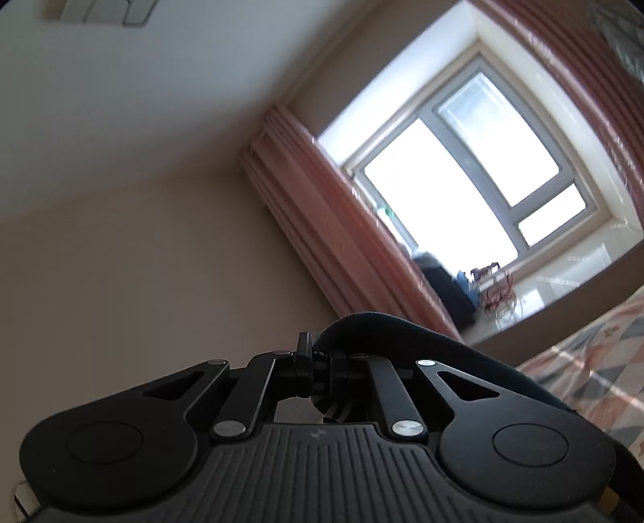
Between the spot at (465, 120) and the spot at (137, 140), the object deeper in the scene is the spot at (465, 120).
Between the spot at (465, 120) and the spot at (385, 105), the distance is 0.69m.
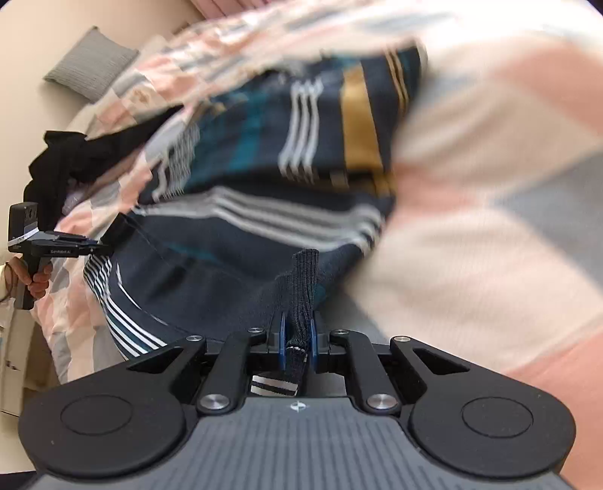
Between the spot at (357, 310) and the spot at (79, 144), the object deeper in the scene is the spot at (79, 144).
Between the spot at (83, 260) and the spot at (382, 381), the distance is 0.69m.
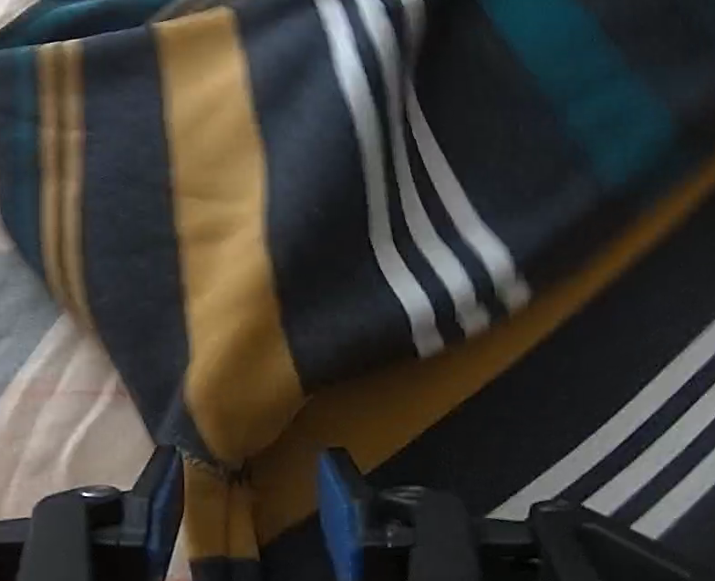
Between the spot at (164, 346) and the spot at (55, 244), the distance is 0.06m.
